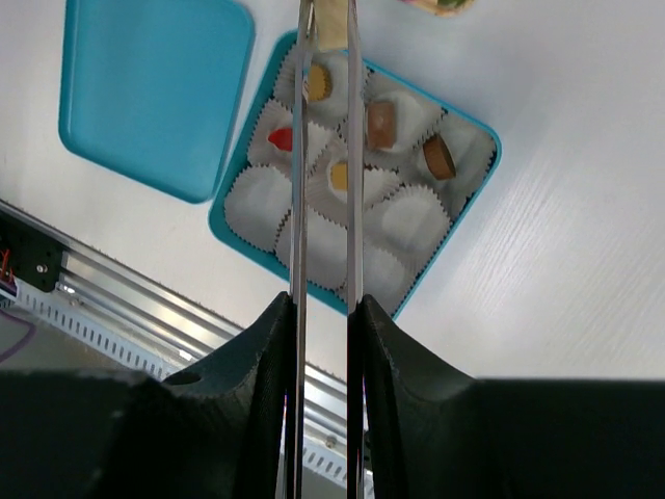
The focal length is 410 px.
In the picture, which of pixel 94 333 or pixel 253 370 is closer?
pixel 253 370

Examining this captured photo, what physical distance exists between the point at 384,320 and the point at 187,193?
13.80 inches

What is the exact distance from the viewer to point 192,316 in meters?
0.457

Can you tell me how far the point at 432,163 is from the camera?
1.067ft

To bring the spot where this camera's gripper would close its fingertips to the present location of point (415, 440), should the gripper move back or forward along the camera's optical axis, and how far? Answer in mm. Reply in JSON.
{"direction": "back", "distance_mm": 94}

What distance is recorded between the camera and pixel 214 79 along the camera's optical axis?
0.371 meters

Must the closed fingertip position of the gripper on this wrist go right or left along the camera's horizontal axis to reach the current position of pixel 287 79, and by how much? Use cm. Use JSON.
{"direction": "left", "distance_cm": 3.6}

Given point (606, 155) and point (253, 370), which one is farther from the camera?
point (606, 155)

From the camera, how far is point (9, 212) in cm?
48.0

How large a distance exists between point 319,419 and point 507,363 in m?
0.211

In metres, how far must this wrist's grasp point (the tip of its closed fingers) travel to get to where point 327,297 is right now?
0.213

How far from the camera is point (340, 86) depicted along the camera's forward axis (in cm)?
33.5

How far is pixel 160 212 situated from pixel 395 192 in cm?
25.3

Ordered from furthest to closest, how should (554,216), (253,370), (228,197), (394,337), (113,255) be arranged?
(113,255) > (228,197) > (554,216) > (394,337) > (253,370)

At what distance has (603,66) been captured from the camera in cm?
29.5

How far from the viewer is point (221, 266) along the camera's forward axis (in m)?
0.429

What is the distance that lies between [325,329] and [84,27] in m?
0.378

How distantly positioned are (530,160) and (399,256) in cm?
13.0

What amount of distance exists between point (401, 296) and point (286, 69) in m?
0.212

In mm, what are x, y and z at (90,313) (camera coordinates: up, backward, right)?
(-79, -494, -297)

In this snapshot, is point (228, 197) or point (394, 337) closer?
point (394, 337)

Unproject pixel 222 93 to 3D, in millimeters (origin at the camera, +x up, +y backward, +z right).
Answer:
(144, -373, -102)

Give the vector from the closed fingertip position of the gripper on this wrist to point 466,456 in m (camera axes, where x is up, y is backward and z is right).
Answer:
(-0.002, 0.111, 0.015)

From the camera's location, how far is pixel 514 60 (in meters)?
0.308

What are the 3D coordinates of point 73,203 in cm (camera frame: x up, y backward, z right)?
(5.2, -45.4, -29.4)

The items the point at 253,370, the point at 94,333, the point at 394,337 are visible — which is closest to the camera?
the point at 253,370

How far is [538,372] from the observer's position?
14.77 inches
